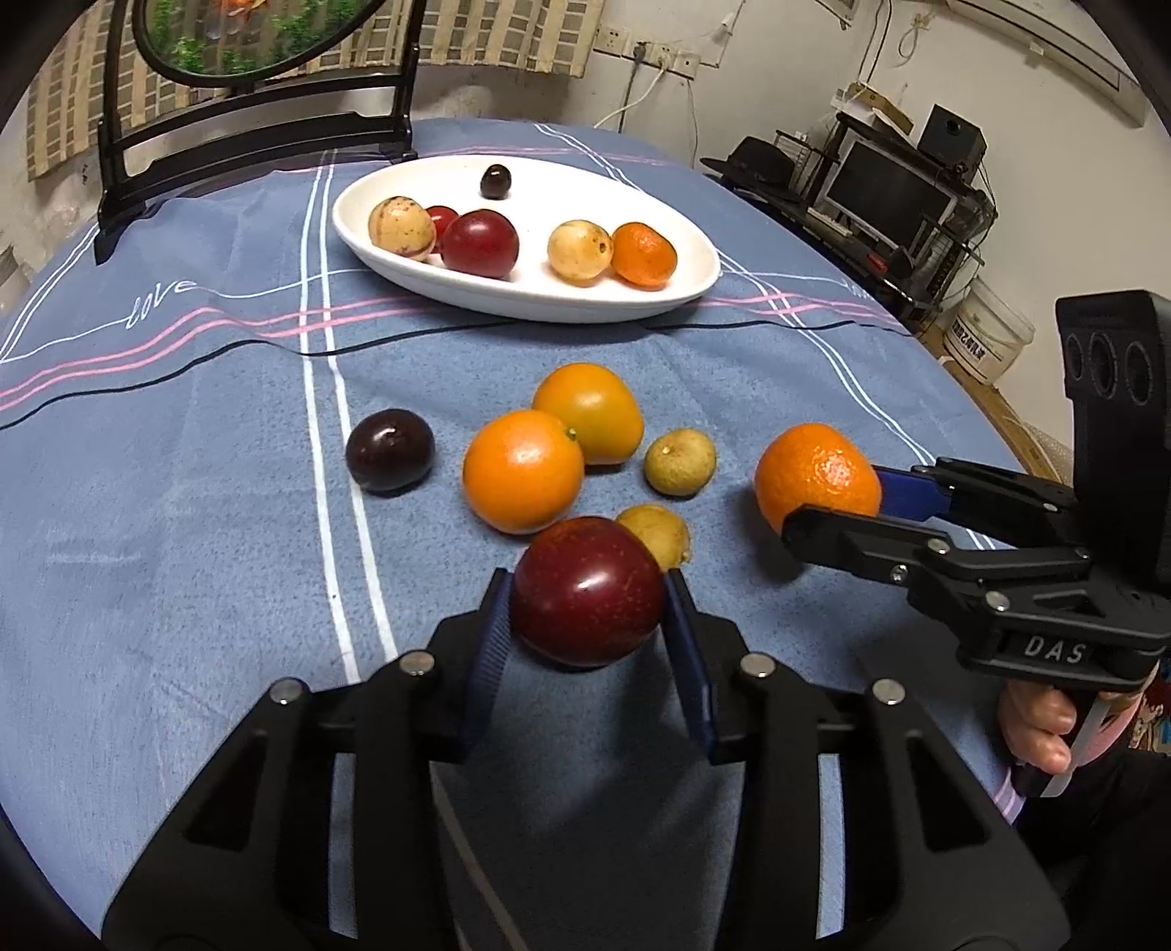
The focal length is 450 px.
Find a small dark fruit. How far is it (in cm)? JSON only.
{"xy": [392, 444], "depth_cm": 13.2}
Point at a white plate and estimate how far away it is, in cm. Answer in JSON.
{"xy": [550, 193], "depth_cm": 33.6}
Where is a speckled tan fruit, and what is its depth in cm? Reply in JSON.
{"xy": [400, 222], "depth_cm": 19.2}
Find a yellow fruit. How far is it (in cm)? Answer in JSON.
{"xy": [681, 460], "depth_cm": 16.1}
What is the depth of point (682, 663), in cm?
8.8
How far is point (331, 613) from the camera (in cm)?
11.3
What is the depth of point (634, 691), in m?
0.12
